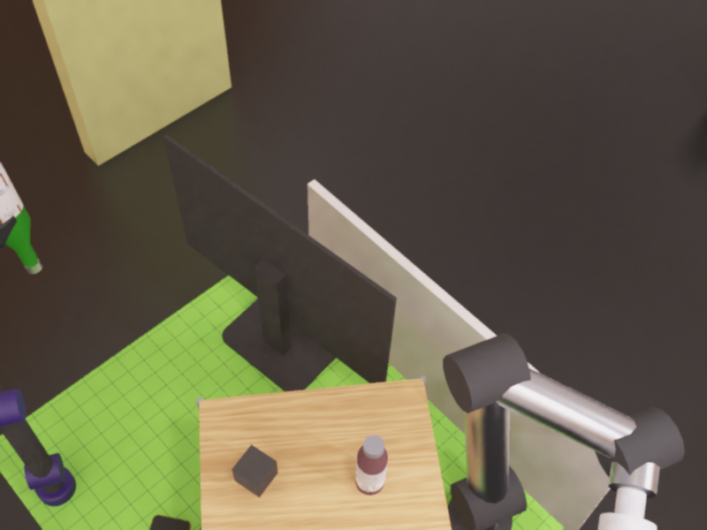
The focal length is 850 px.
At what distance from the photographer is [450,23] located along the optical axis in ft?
12.118

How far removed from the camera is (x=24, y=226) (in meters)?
1.634

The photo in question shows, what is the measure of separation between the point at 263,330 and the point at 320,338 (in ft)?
0.514

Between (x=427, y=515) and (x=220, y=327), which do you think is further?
(x=220, y=327)

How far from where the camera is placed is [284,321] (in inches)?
65.20

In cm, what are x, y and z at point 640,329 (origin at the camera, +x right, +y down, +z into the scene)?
(95.3, 21.6, 283.3)

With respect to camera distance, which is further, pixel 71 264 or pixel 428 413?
pixel 71 264

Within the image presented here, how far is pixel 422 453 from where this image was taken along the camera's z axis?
133.9cm

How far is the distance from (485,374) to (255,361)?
2.104 ft

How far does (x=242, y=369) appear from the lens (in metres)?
1.743

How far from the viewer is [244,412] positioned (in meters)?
1.372

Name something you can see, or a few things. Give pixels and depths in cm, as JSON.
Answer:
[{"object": "bottle", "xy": [371, 465], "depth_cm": 121.1}]

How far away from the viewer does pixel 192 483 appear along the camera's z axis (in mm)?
1603

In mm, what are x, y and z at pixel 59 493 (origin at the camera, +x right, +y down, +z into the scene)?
(-535, 416, 1551)

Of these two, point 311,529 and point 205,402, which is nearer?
point 311,529

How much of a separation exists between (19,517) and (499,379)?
1751 mm

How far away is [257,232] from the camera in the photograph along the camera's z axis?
151.0 centimetres

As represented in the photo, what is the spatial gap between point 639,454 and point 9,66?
3063 mm
